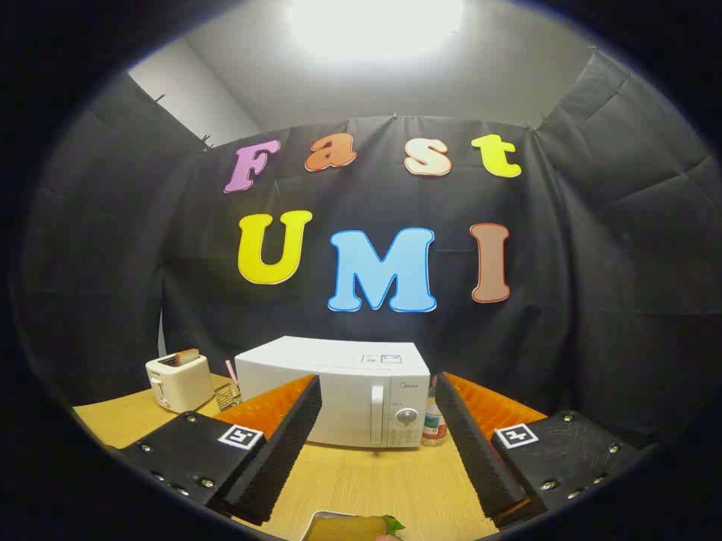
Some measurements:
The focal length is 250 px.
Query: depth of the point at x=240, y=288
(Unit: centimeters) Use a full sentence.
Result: The distance from the camera to the point at x=240, y=288 comes out to 85.9cm.
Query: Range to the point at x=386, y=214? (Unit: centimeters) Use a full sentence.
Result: The point at x=386, y=214 sits 82.3cm from the camera.
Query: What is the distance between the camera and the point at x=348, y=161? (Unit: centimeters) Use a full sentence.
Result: The point at x=348, y=161 appears at a camera distance of 90.9cm.
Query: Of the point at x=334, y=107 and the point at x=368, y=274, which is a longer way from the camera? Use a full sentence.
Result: Looking at the point at x=334, y=107 and the point at x=368, y=274, the one further back is the point at x=334, y=107.
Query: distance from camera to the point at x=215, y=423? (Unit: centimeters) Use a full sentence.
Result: Relative to the camera, the point at x=215, y=423 sits at a depth of 7.1cm.
